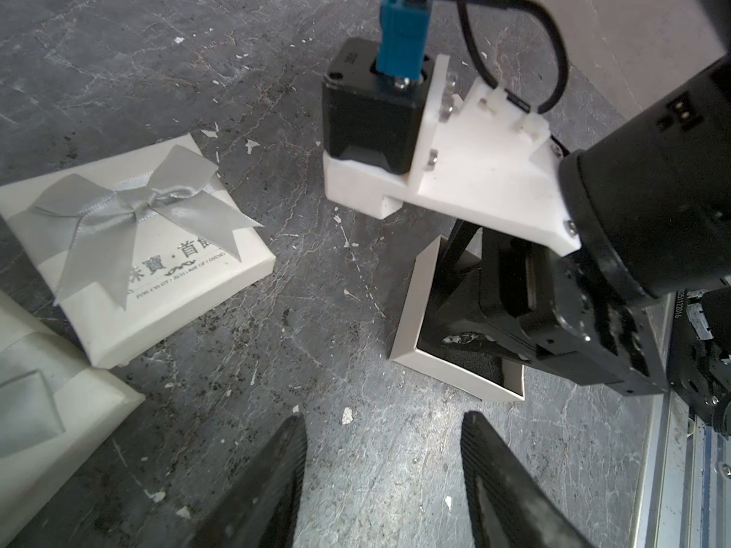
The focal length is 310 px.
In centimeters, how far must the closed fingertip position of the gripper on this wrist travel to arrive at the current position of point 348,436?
7.9

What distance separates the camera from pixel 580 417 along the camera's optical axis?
220 millimetres

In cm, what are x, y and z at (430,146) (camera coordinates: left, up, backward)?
(-2.0, 3.7, -9.2)

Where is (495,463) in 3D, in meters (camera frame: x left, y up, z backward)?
(-0.031, -0.042, -0.072)

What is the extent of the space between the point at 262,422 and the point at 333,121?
135 millimetres

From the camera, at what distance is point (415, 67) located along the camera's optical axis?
8.4 cm

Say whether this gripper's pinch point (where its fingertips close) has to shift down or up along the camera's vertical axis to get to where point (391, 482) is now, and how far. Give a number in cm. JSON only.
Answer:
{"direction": "down", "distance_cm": 5.6}

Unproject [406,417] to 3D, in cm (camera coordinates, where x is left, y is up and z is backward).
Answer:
(-2.4, -7.7, -18.0)

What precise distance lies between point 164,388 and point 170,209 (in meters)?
0.08

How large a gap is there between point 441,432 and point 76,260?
0.19 meters

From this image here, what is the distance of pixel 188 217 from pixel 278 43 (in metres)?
0.19

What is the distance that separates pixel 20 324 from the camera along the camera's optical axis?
113mm

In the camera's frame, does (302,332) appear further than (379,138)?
Yes

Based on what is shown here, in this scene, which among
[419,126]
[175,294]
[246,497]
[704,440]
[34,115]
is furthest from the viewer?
[704,440]

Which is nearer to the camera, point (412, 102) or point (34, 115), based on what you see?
point (412, 102)

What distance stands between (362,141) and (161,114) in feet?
0.55

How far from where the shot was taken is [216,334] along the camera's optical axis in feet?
0.54

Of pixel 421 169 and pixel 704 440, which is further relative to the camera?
pixel 704 440

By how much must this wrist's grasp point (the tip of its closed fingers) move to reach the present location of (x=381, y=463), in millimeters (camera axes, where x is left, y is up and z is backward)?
(-3, -48, -70)

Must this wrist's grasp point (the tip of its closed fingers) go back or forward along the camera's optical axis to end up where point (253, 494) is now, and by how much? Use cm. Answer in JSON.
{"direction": "back", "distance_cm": 3.0}

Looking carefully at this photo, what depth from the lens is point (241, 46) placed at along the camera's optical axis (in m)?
0.23

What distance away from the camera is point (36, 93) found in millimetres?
175

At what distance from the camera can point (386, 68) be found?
86 millimetres

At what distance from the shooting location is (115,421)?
0.13m

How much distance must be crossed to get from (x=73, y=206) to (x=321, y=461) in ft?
0.49

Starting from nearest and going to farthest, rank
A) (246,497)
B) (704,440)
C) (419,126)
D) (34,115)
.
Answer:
(246,497), (419,126), (34,115), (704,440)

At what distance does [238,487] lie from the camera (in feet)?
0.23
